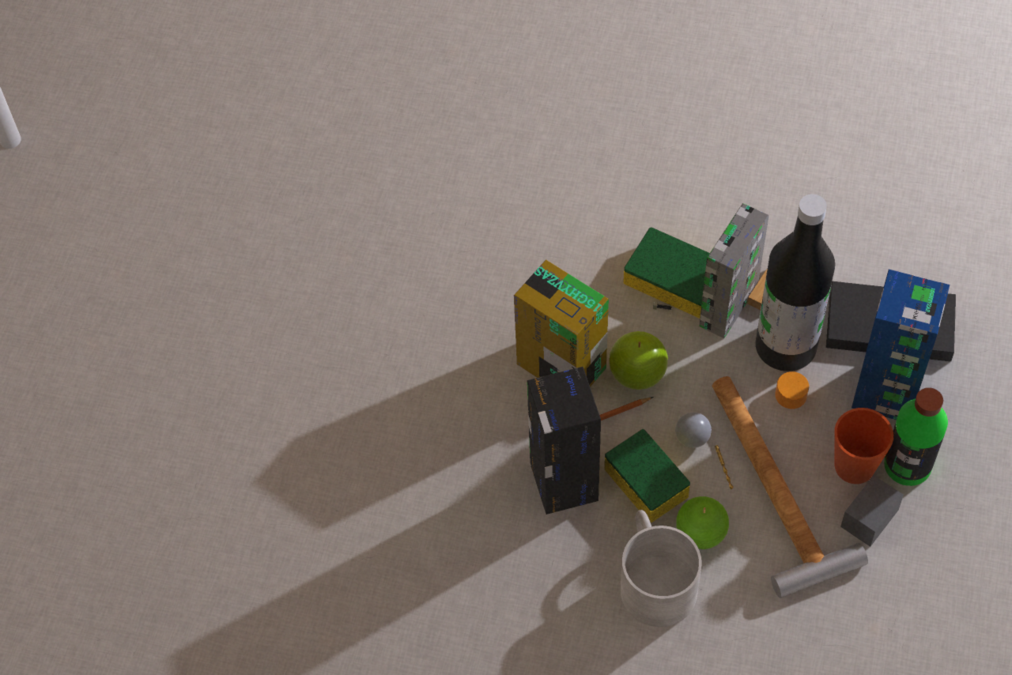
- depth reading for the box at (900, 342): 2.15 m
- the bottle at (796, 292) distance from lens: 2.18 m
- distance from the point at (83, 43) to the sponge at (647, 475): 1.02 m
